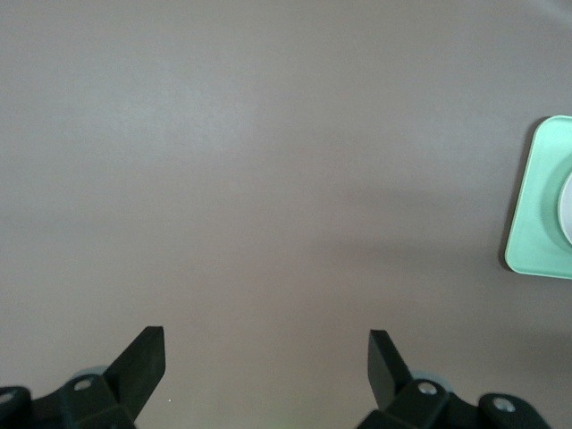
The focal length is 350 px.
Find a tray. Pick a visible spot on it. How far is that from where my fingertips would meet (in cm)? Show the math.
Where the fingertips would meet: pixel (267, 349), depth ≈ 16.4 cm
Tray: pixel (535, 205), depth ≈ 57.5 cm
Forward = object depth − fingertip depth = 57.5 − 16.4 = 41.1 cm
Right of the fingertips ≈ 42.4 cm
Down from the fingertips ≈ -8.4 cm
Total distance = √(forward² + right² + down²) = √(41.1² + 42.4² + (-8.4)²) = 59.6 cm
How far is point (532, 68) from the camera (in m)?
0.54
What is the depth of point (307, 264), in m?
0.60
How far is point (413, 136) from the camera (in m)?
0.56
